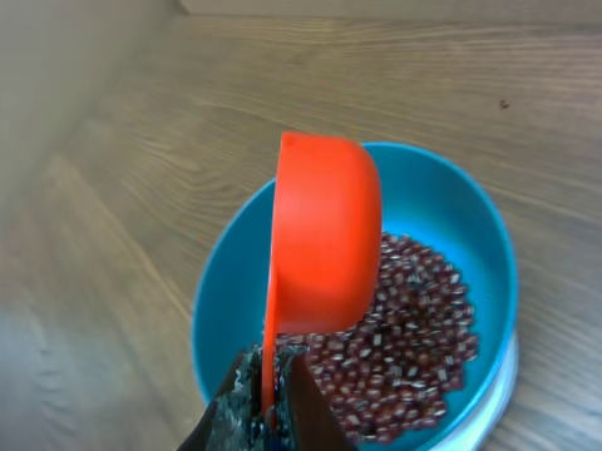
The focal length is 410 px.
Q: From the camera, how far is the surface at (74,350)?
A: 438 millimetres
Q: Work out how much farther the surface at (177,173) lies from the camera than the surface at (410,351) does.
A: 304 millimetres
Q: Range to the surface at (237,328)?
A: 249 millimetres
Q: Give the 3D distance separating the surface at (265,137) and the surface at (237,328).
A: 270 millimetres
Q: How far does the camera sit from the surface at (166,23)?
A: 840 millimetres
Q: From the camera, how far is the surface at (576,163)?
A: 277 millimetres
